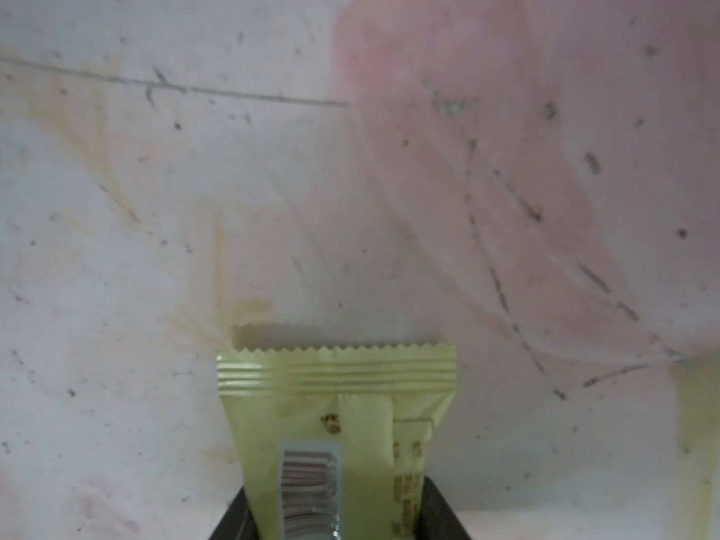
- depth from camera for the barcode-side-up packet
Measure in cm. Digits only.
= 7.0
- what's the in-plane offset to the barcode-side-up packet from the tool tip's line
Measure in cm. Digits only. Count left and down as positive.
= (0.1, -3.7)
